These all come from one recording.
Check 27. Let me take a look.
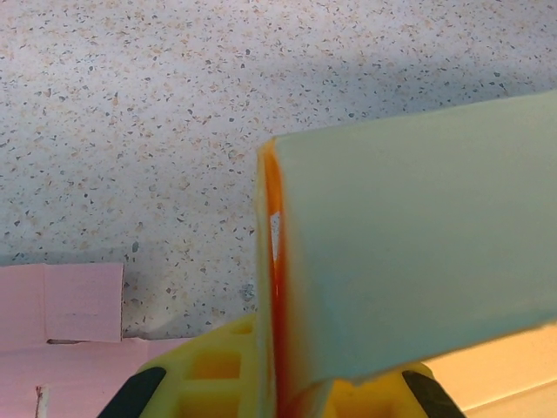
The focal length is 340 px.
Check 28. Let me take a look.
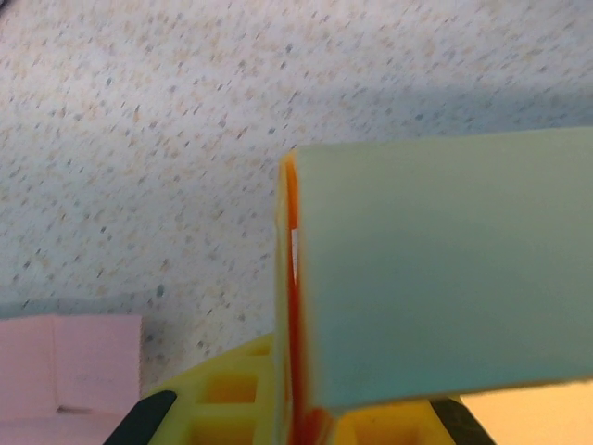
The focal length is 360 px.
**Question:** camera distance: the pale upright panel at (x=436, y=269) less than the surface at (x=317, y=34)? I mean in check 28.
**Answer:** Yes

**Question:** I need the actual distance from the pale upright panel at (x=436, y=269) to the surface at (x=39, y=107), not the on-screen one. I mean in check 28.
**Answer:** Estimated: 22.2 cm.

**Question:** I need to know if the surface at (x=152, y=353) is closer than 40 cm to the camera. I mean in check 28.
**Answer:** Yes

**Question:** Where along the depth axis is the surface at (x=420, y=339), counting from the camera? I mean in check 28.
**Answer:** It's 4.5 cm away.

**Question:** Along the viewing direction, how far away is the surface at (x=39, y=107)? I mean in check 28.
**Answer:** Maybe 19.0 cm.

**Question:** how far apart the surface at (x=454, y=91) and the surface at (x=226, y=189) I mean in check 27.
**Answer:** Looks like 16.4 cm.

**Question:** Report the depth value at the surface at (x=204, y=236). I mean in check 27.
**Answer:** 18.2 cm, roughly.

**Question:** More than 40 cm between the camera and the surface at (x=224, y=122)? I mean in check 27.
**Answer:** No

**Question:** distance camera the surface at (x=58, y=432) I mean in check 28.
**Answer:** Approximately 13.9 cm.

